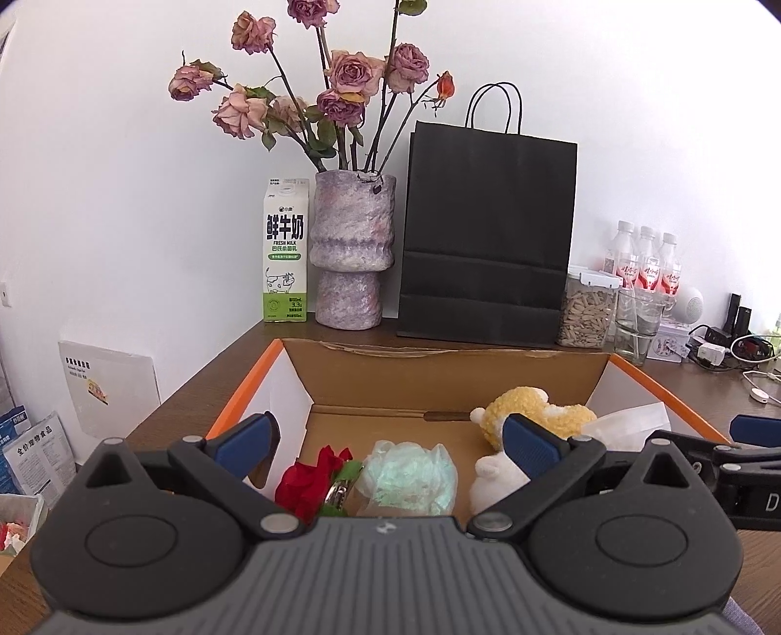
Find the true width of the milk carton.
[1] 0.03 m [2] 0.07 m
Answer:
2
Depth to the open cardboard box, please.
[1] 0.32 m [2] 0.61 m
Answer:
1
Estimate how far from the lens the black paper bag @ (488, 240) is.
[1] 0.24 m [2] 0.51 m
Answer:
2
Could you figure out which of the milk carton and the pale green crumpled bag @ (410, 476) is farther away?
[1] the pale green crumpled bag [2] the milk carton
Answer:
2
